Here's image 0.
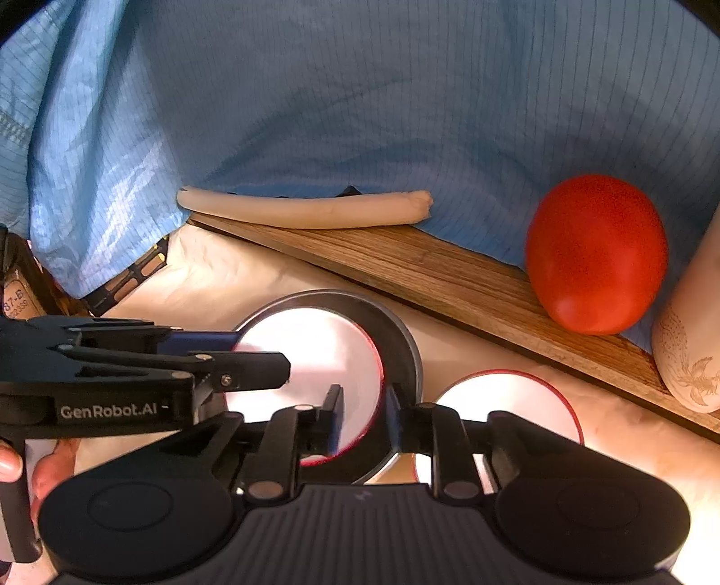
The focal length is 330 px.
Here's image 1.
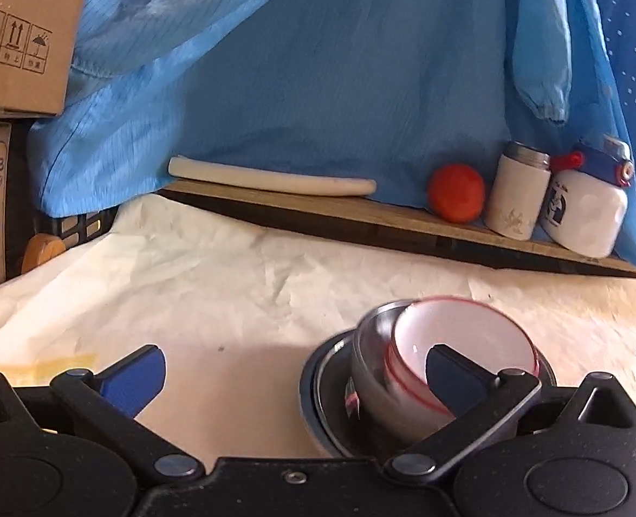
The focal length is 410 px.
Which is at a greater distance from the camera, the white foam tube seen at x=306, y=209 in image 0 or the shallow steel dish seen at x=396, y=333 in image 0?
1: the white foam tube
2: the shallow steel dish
1
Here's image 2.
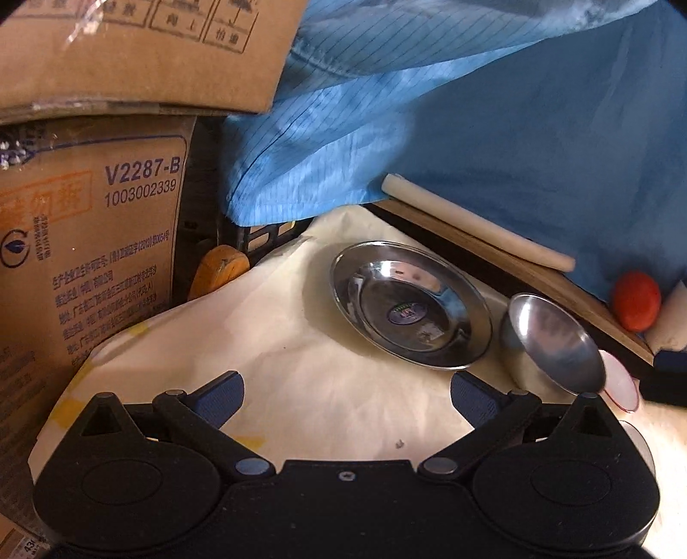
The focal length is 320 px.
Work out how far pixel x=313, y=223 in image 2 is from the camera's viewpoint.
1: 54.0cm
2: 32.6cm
2
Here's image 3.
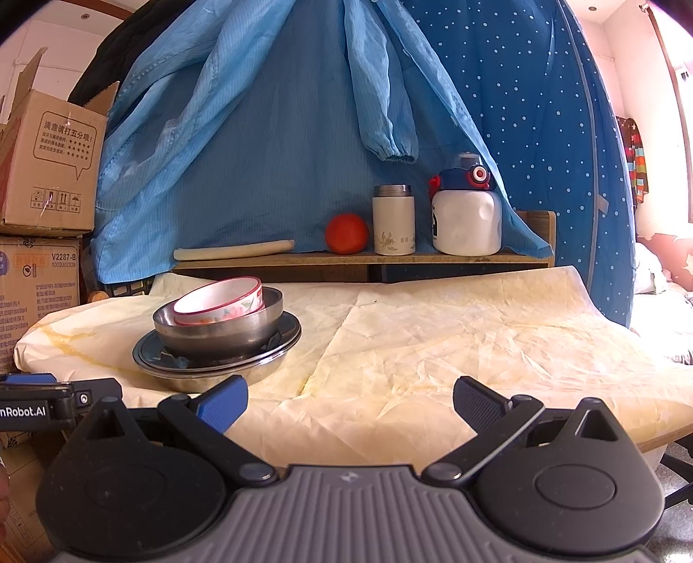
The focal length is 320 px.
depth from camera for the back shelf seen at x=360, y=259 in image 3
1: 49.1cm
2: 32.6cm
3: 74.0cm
1
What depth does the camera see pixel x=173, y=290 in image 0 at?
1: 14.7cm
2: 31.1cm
2
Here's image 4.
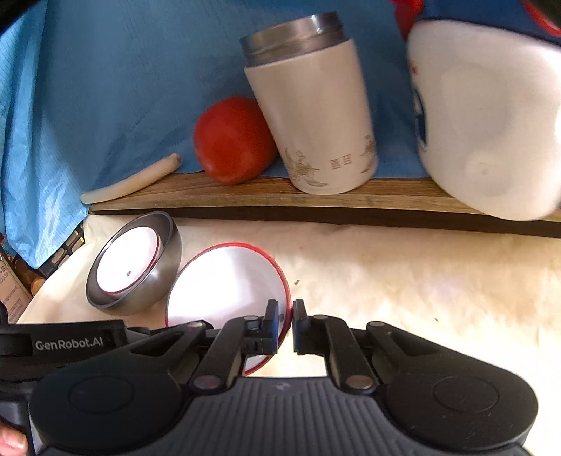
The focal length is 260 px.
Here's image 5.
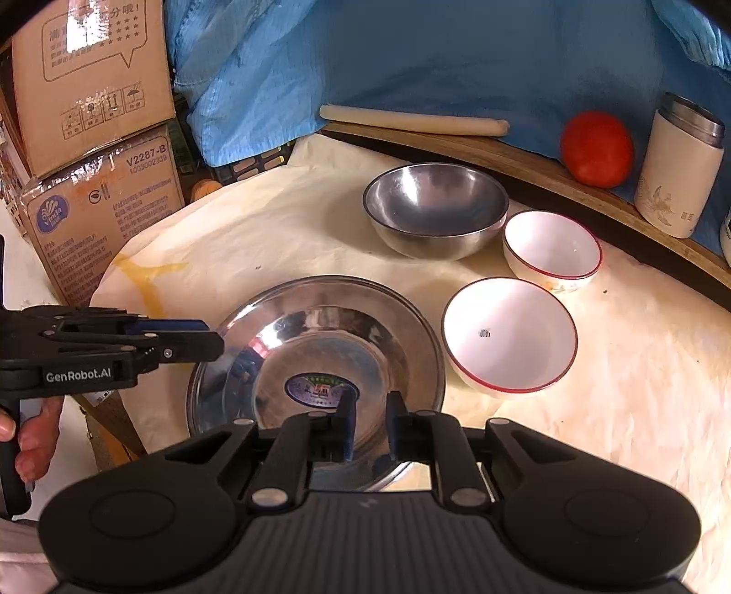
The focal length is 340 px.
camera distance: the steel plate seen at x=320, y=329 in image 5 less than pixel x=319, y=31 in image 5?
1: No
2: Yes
2
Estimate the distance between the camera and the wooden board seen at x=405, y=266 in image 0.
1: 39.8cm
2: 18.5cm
2
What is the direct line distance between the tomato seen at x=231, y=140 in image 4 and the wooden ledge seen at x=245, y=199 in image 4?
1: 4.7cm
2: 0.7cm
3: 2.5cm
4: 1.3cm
1
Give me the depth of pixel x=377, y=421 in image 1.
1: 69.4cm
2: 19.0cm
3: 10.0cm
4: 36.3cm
2
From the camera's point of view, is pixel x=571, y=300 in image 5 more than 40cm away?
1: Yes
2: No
2
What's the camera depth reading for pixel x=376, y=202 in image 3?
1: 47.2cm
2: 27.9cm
1
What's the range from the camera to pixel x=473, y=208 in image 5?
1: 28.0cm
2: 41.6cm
1
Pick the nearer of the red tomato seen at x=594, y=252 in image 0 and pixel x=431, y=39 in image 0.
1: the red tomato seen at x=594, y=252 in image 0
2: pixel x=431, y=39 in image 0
1
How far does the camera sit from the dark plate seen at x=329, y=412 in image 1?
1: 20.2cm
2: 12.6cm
1
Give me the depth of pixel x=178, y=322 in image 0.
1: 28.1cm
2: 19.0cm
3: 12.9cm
1
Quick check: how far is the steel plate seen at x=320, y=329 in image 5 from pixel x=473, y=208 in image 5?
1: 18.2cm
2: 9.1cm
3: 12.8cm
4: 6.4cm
1
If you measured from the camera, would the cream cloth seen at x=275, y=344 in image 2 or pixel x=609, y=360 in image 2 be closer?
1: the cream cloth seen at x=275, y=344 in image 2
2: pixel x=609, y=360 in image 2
1
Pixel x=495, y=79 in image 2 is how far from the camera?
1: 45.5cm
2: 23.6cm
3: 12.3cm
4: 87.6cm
2
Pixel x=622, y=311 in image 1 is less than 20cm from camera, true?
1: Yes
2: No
2
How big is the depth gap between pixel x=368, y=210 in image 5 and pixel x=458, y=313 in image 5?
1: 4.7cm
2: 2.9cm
1
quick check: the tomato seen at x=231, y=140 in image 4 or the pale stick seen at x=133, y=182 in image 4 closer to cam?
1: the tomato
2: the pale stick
1
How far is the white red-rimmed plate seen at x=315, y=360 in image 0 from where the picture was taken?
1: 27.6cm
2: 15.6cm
2
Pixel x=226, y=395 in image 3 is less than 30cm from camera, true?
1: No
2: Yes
2
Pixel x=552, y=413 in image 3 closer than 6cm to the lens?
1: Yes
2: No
2
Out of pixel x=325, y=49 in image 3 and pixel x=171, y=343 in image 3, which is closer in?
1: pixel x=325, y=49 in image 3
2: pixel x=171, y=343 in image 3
2
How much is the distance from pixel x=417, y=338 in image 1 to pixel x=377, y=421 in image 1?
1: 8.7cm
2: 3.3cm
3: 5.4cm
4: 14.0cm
3
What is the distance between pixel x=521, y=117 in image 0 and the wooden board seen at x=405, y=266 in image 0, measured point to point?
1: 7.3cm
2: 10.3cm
2
